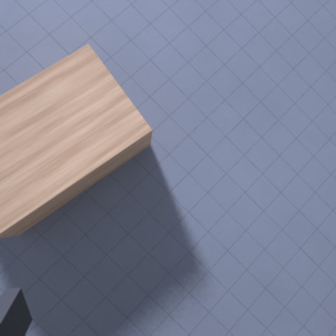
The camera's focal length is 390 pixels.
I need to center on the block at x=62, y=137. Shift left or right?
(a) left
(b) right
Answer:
(a) left
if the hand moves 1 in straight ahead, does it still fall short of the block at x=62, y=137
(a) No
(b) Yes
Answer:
(b) Yes
